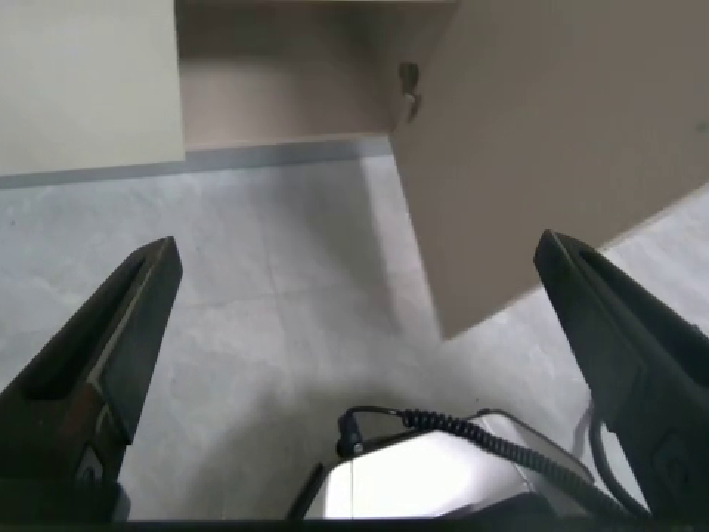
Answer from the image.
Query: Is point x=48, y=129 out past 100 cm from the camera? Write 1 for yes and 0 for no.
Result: 0
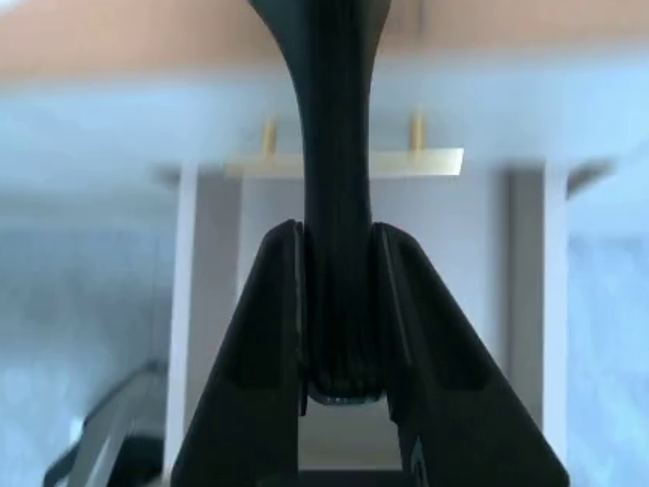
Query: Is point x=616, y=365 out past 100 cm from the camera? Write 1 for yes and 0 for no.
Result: 0
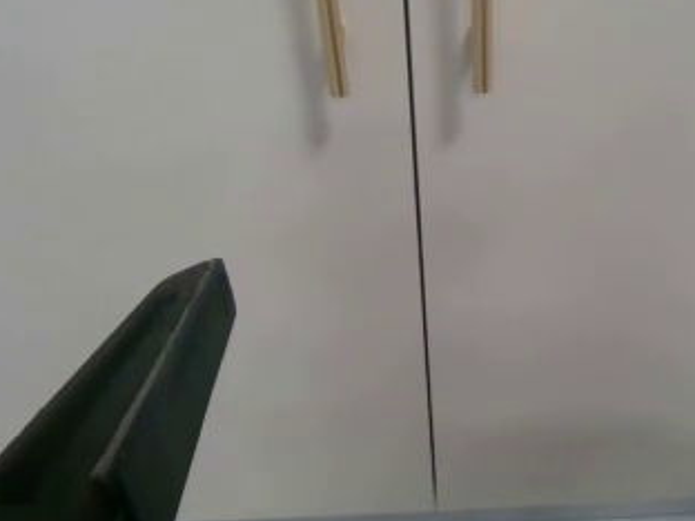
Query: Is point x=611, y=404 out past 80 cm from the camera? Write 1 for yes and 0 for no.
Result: 0
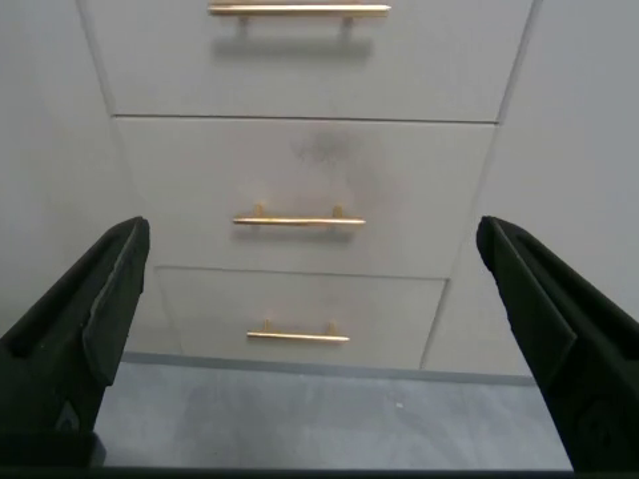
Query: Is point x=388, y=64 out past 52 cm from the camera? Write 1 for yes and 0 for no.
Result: 0
